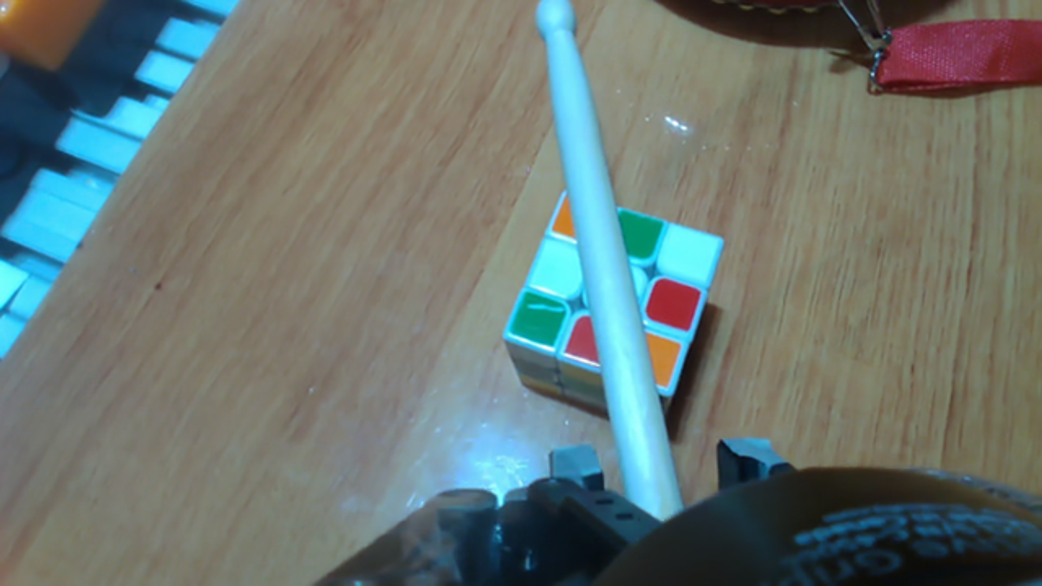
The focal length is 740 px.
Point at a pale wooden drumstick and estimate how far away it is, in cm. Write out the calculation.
Pixel: (595, 212)
Edge pixels: (581, 264), (626, 254)
Apparent size = √((626 - 581)² + (264 - 254)²) = 46 px
Real size ≈ 1.4 cm
Distance from the camera = focal length × real size / apparent size = 740 × 1.4 / 46 = 22.5 cm
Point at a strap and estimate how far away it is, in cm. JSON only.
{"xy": [961, 59], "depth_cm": 30.0}
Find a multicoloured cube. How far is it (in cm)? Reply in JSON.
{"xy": [673, 305], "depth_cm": 22.6}
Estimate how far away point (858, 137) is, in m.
0.305
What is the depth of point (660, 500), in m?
0.177
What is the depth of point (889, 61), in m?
0.305
